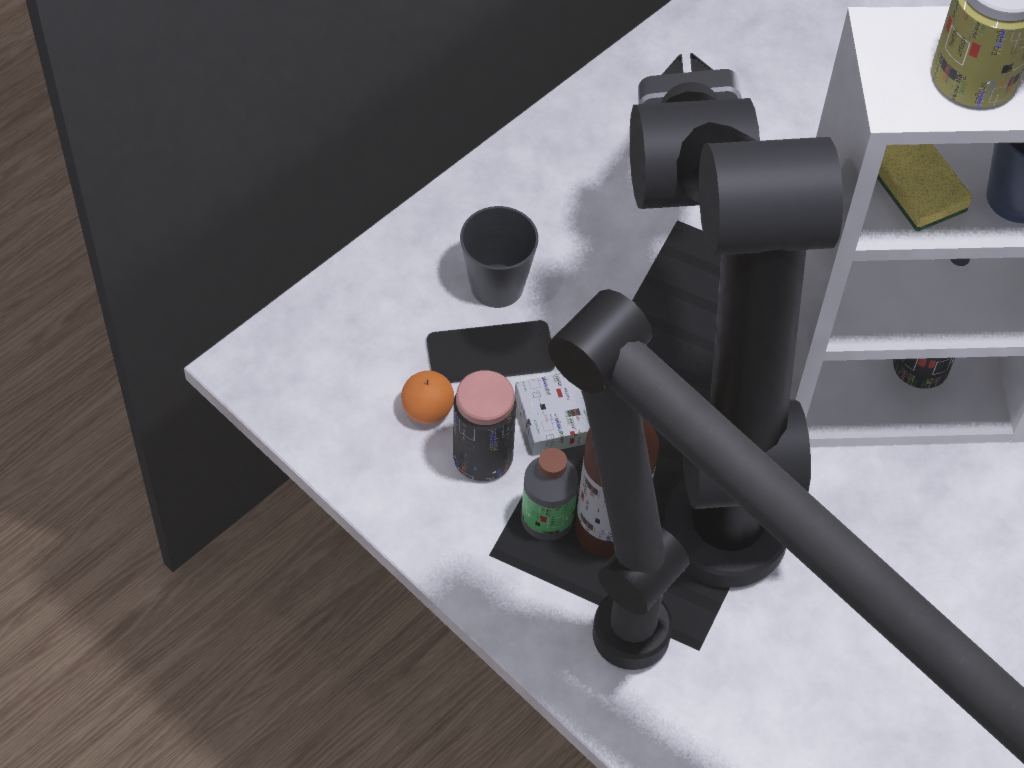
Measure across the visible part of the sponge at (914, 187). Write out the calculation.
Real size ~ 6.7 cm
Edges: (895, 202), (947, 163)
Apparent size = sqrt((947 - 895)**2 + (202 - 163)**2) = 65 px
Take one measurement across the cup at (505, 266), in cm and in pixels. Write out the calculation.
Real size ~ 11.7 cm
Edges: (492, 206), (513, 303)
Apparent size = sqrt((513 - 492)**2 + (303 - 206)**2) = 99 px
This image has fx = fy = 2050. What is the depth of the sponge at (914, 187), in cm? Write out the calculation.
Depth = focal length * real size / apparent size = 2050 * 6.7 / 65 = 211.3 cm
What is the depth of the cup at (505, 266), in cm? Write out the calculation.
Depth = focal length * real size / apparent size = 2050 * 11.7 / 99 = 242.3 cm
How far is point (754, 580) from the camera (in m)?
2.240
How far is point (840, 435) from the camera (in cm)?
233.4
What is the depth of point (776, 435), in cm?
207.6
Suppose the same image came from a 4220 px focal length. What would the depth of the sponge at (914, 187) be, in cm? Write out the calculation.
Depth = focal length * real size / apparent size = 4220 * 6.7 / 65 = 435.0 cm
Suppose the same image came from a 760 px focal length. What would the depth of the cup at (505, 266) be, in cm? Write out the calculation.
Depth = focal length * real size / apparent size = 760 * 11.7 / 99 = 89.8 cm
